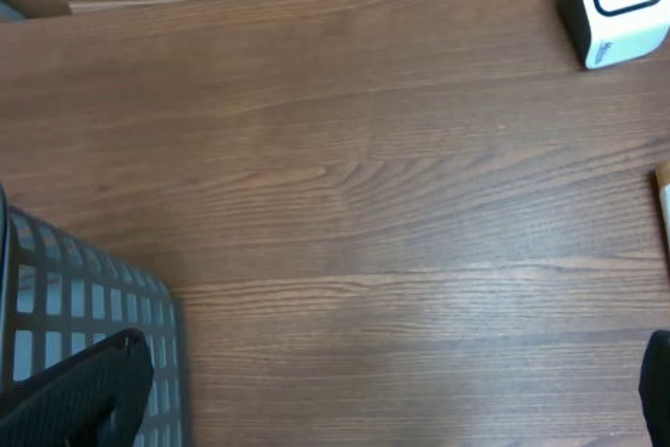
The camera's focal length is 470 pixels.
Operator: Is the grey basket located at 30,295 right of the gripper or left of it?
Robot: Left.
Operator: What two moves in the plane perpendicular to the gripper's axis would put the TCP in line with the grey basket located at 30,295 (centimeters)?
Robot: Left by 20.9cm, down by 10.1cm.
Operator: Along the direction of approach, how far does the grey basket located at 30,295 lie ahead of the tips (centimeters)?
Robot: About 14.4cm.
